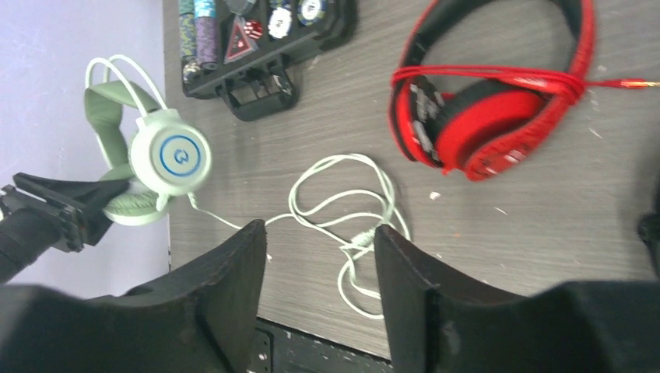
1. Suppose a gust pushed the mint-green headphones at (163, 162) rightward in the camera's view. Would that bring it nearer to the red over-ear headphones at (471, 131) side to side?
yes
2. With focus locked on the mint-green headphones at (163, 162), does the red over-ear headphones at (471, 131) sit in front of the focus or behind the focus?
in front of the focus
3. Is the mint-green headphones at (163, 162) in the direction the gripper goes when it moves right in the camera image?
no
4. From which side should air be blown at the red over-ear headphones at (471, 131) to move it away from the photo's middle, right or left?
left
